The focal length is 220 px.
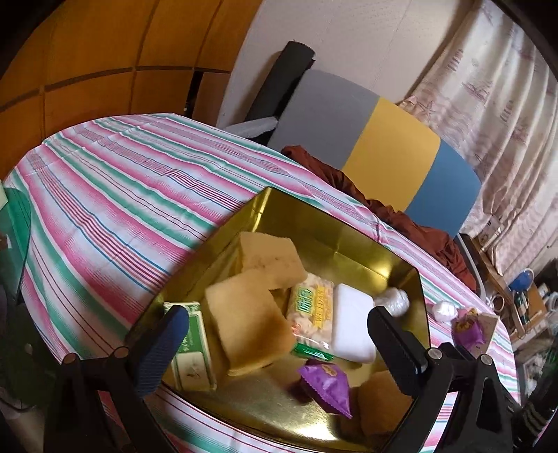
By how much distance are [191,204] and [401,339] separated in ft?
1.011

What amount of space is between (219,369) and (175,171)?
329mm

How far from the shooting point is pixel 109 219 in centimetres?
22.3

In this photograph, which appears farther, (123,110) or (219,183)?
(123,110)

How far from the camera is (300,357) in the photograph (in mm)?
193

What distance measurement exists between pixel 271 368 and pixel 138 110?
3.213 ft

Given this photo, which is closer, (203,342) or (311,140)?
(203,342)

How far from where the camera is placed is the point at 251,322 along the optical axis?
154mm

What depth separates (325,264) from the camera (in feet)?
0.988

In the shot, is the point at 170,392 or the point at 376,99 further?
the point at 376,99

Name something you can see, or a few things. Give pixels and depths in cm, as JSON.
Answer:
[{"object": "white bar", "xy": [352, 321], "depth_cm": 22.0}, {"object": "cracker pack", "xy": [309, 310], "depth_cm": 20.8}]

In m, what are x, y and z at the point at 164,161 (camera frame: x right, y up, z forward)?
(-0.221, 0.160, 0.355)

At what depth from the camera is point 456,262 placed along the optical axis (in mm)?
642

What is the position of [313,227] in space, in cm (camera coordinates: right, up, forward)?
(5.4, 2.4, 31.7)

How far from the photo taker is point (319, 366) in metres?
0.143

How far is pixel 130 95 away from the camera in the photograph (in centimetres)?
52.5

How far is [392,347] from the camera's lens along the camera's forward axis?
7.7cm

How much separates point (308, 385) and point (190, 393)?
3.78 inches
